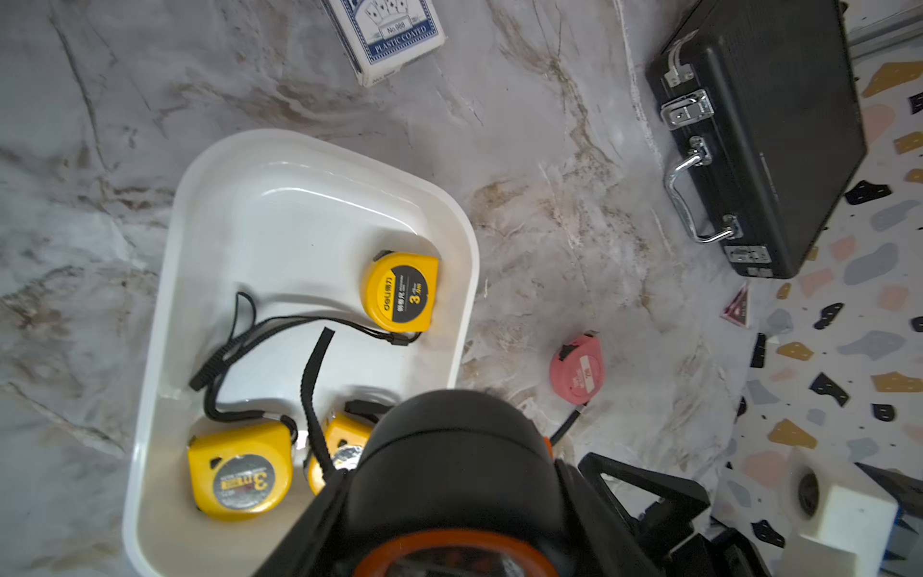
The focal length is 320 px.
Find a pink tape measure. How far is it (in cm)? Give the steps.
Location: (577, 369)
Edges: (572, 340), (581, 404)
Size in pixels = √((581 − 572)² + (404 − 340)²) = 65 px
Physical size ≈ 6.3 cm
Depth = focal length × physical size / size in pixels = 320 × 6.3 / 65 = 31.0 cm
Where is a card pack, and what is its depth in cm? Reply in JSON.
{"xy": [395, 34], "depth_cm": 21.7}
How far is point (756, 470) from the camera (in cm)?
52.9
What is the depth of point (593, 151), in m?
0.32
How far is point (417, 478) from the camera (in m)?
0.07
